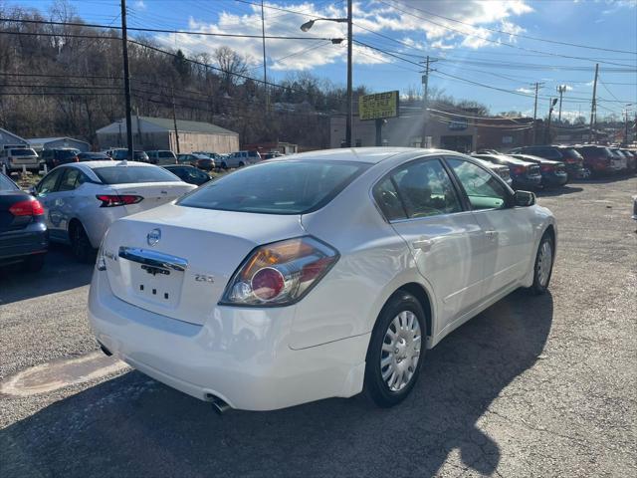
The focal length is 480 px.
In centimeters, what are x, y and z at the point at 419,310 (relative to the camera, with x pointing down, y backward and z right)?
(44, -297, 63)

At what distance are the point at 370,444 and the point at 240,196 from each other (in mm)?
1676

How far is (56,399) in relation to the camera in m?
3.04

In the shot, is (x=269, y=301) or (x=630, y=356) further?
(x=630, y=356)

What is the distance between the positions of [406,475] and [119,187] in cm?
558

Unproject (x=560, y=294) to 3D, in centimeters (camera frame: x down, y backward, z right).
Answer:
(61, -528, 268)

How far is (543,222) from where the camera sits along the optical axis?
485 cm

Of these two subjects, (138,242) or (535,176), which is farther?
(535,176)

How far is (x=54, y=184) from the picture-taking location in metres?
7.48

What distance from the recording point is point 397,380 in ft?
9.52

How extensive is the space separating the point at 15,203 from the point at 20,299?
1.12 meters

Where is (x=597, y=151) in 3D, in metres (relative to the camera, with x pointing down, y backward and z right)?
(-4.47, -24.53, 14.33)

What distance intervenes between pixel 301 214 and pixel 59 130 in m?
83.5

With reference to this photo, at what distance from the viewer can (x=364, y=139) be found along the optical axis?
7162 centimetres

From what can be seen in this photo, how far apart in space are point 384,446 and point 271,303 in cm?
104

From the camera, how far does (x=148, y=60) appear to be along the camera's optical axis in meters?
36.9

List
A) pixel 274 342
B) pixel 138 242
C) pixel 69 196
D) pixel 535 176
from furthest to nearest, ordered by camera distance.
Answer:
pixel 535 176, pixel 69 196, pixel 138 242, pixel 274 342

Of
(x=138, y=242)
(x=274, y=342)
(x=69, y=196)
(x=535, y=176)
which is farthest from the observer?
(x=535, y=176)

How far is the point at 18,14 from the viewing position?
2811cm

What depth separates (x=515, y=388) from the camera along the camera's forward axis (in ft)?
10.5

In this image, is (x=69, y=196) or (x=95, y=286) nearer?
(x=95, y=286)

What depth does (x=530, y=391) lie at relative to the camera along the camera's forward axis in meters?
3.15

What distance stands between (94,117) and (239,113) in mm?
23418
